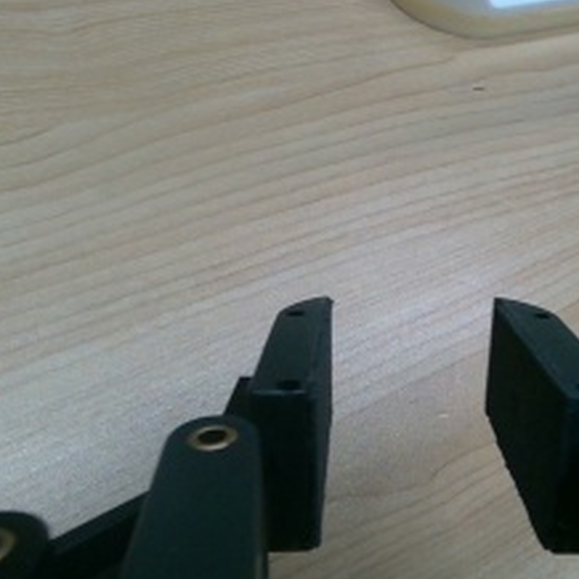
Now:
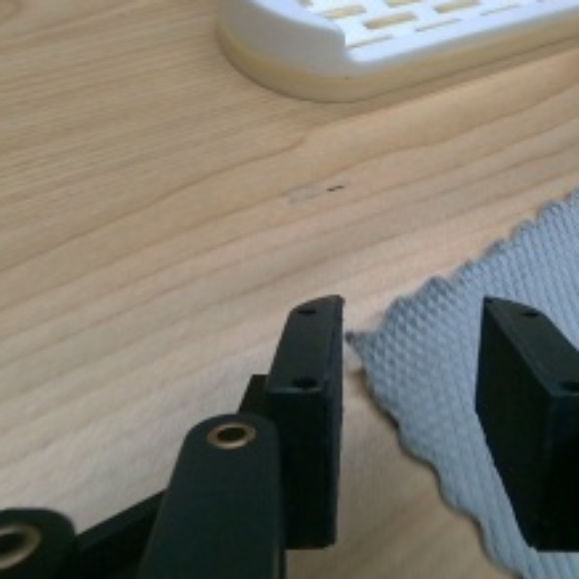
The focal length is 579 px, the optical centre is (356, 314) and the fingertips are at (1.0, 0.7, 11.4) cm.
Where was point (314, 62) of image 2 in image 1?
[462, 1]
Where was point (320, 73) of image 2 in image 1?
[465, 11]
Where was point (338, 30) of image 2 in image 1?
out of view
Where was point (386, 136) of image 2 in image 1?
[510, 62]
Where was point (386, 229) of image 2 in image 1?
[515, 116]
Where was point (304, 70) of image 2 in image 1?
[453, 7]
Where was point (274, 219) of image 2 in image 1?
[440, 101]
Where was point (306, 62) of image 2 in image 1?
[456, 0]
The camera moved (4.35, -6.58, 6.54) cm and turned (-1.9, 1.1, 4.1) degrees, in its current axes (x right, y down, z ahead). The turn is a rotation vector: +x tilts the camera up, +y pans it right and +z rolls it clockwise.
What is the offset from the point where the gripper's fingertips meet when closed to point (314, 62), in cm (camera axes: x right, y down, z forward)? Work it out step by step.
Match in image 1: (462, 1)
Lens distortion: small
Without the rotation = (462, 1) rotated by (1.9, -1.1, -4.1) degrees = (429, -30)
Parallax in x = 429 − 314 = 115 px
Pixels from centre = 429 − 356 = 73 px
Depth = (focal length × move right − pixels from centre × move ahead) ÷ parallax = (579 × 4.35 − 73 × 6.54) ÷ 115 = (2518.65 − 477.42) ÷ 115 = 2041.23 ÷ 115 = 17.7 cm
Right of the camera = (x − centre x) × depth ÷ focal length = (314 − 356) × 17.7 ÷ 579 = -1.3 cm
Down from the camera = (y − centre y) × depth ÷ focal length = (62 − 314) × 17.7 ÷ 579 = -7.7 cm
Offset = (right, down, depth) − fingertips = (-1.3, -7.7, 17.7) − (1.0, 0.7, 11.4) = (-2.3, -8.4, 6.3) cm
Would the fingertips close on that exact spot? no
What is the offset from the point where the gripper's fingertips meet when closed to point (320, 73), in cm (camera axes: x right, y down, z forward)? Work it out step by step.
Match in image 1: (465, 11)
Lens distortion: small
Without the rotation = (465, 11) rotated by (1.9, -1.1, -4.1) degrees = (432, -20)
Parallax in x = 432 − 320 = 112 px
Pixels from centre = 432 − 356 = 76 px
Depth = (focal length × move right − pixels from centre × move ahead) ÷ parallax = (579 × 4.35 − 76 × 6.54) ÷ 112 = (2518.65 − 497.04) ÷ 112 = 2021.61 ÷ 112 = 18.1 cm
Right of the camera = (x − centre x) × depth ÷ focal length = (320 − 356) × 18.1 ÷ 579 = -1.1 cm
Down from the camera = (y − centre y) × depth ÷ focal length = (73 − 314) × 18.1 ÷ 579 = -7.5 cm
Offset = (right, down, depth) − fingertips = (-1.1, -7.5, 18.1) − (1.0, 0.7, 11.4) = (-2.1, -8.2, 6.7) cm
Would the fingertips close on that exact spot? no
